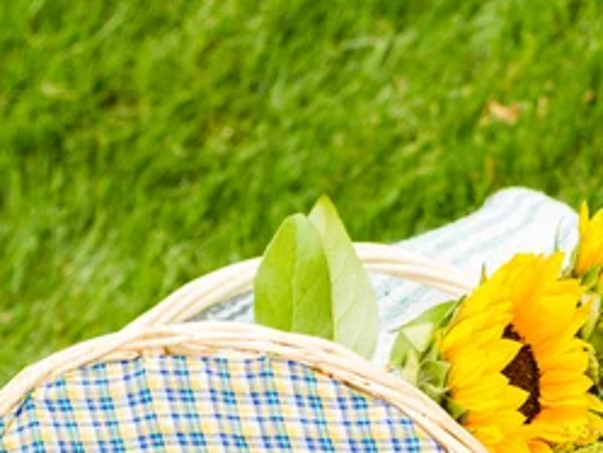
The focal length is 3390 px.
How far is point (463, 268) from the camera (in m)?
1.84
